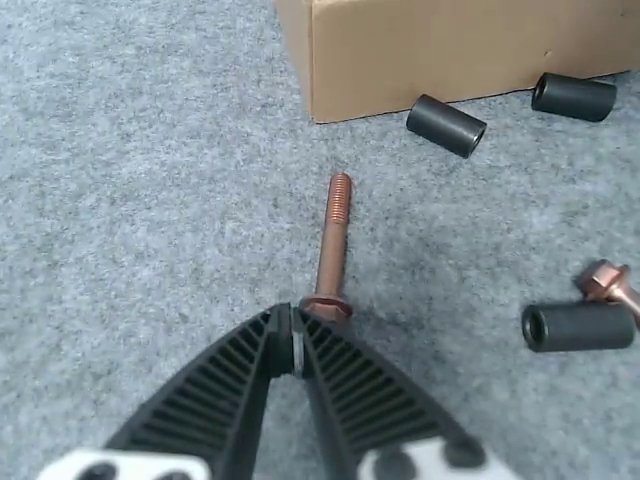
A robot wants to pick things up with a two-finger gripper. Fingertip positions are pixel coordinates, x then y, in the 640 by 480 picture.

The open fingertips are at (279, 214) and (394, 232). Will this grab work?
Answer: Yes

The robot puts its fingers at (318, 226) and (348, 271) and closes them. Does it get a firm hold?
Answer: No

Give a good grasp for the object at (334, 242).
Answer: [[294, 242], [372, 246]]

